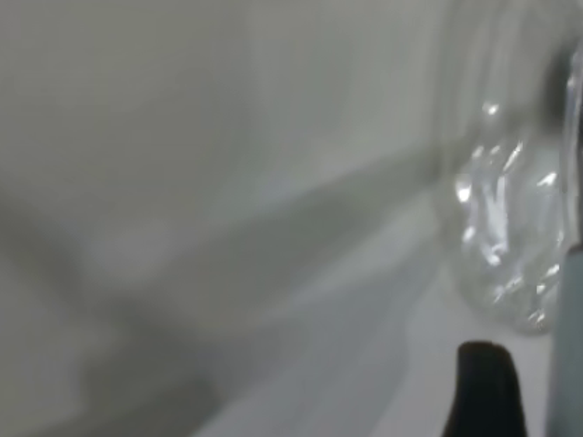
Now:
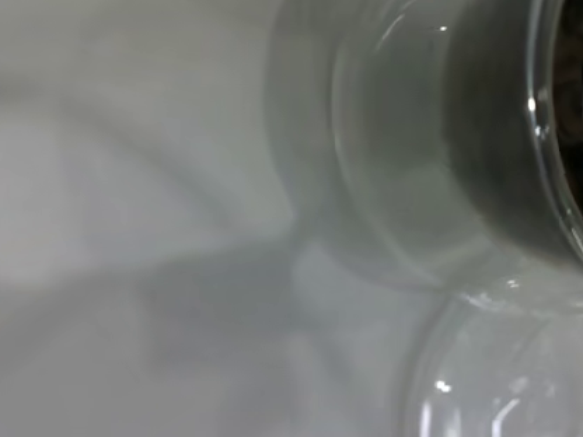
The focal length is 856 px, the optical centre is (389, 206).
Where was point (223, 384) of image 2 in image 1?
out of view
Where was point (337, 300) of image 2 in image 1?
out of view
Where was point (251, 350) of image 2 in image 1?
out of view
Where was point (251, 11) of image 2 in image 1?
out of view
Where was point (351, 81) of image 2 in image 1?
out of view
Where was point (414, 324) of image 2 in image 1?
out of view
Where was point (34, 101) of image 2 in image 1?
out of view
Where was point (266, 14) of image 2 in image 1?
out of view
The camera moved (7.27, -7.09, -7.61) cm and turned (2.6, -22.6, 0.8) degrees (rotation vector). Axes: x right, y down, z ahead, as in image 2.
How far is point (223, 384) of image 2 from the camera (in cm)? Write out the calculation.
Same point in image 1: out of view, so can't triangulate
Depth ≈ 20.6 cm
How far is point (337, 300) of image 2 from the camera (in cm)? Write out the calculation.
Same point in image 1: out of view, so can't triangulate
Depth ≈ 22.3 cm
